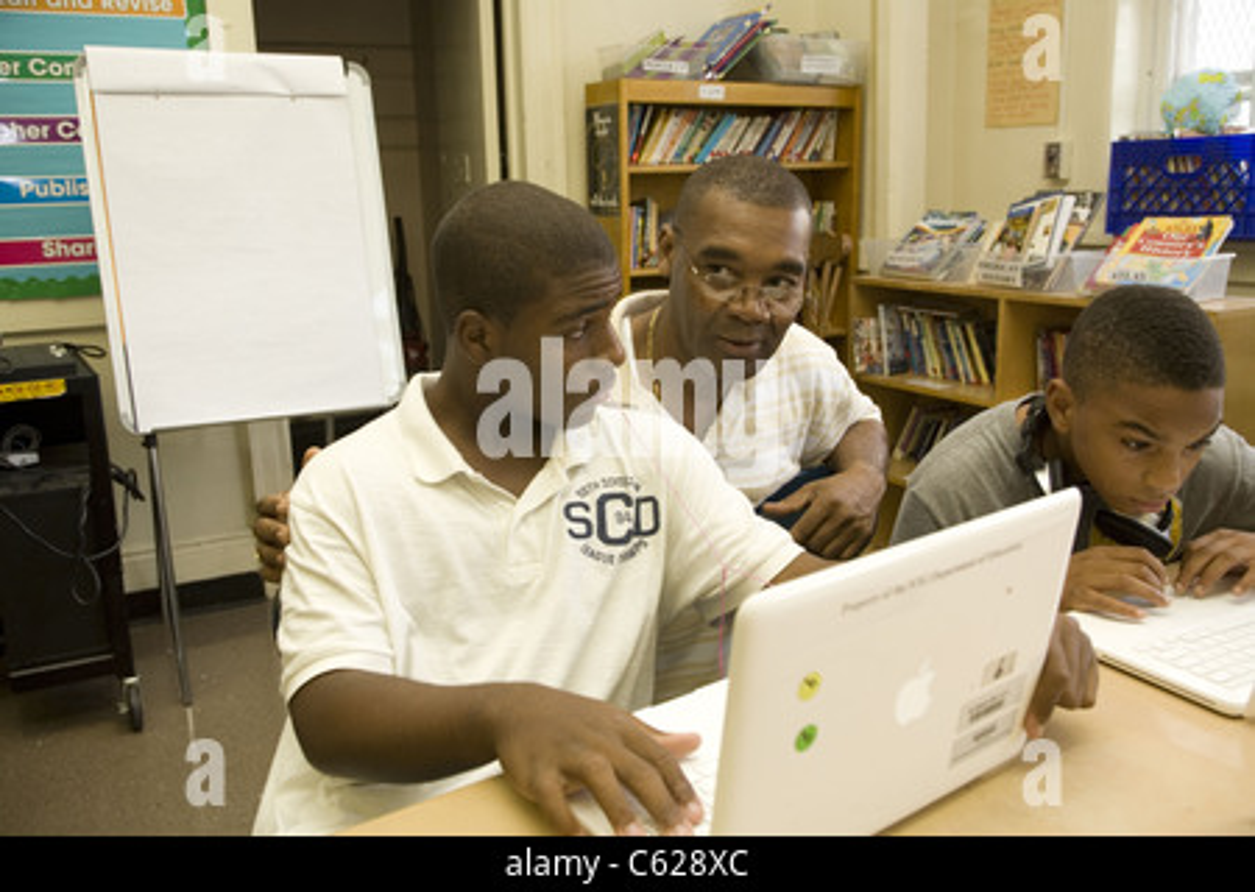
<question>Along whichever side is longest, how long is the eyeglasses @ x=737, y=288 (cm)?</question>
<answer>approximately 13.4cm</answer>
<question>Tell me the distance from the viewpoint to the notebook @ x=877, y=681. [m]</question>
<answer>approximately 1.155m</answer>
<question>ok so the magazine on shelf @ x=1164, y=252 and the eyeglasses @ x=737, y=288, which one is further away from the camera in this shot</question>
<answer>the magazine on shelf</answer>
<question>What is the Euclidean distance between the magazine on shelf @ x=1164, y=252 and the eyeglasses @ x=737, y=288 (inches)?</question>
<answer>approximately 39.7in</answer>
